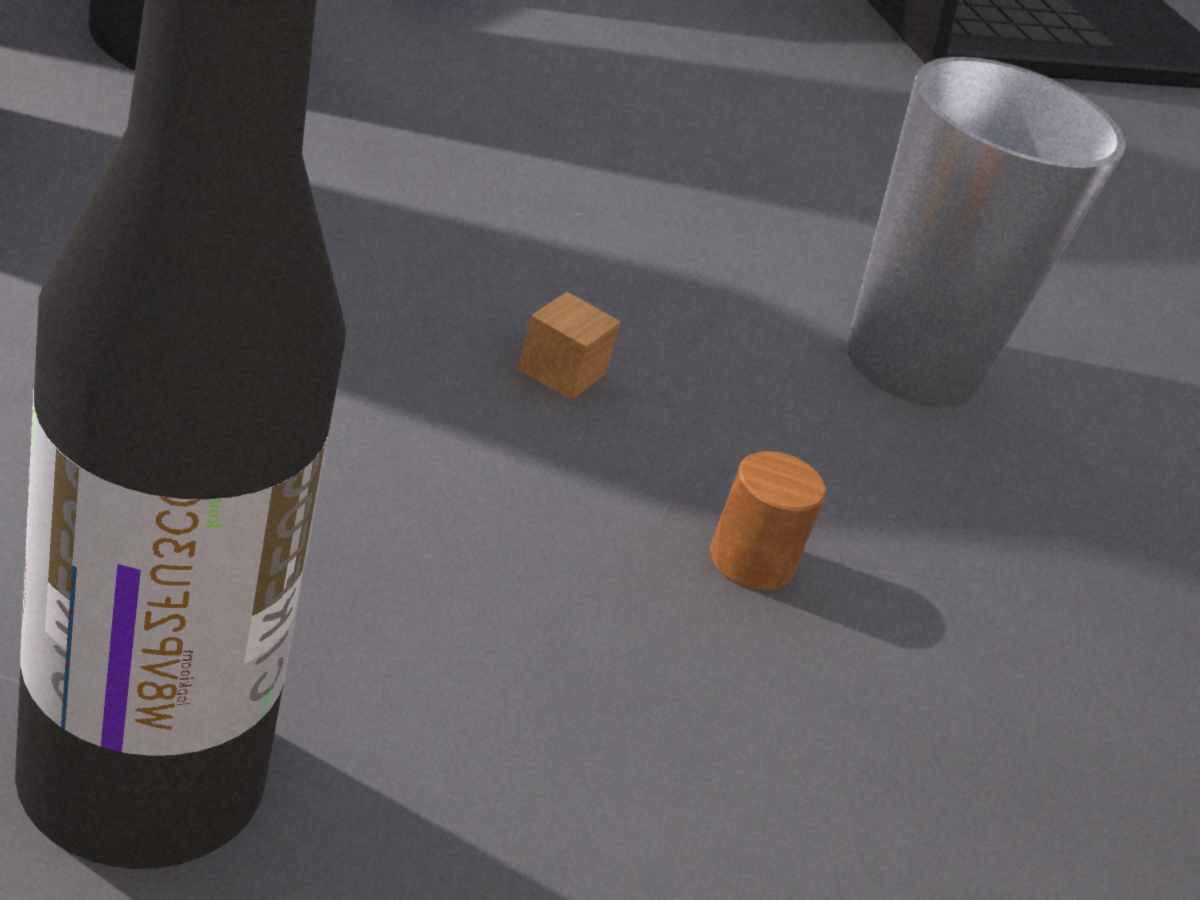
distance from camera to the cup at pixel <973, 222> (millimeters): 591
lens-to-cube at pixel <568, 345> distance (millimeters): 586
range to the cylinder at pixel <767, 520> (millimeters): 524
the surface at <292, 611> depth (millimeters): 390
farther from lens, the surface at <353, 880> or the surface at <175, 319>: surface at <353, 880>
the surface at <127, 536> range from camera (millimeters): 347
measured depth of the surface at <300, 622> (millimeters): 484
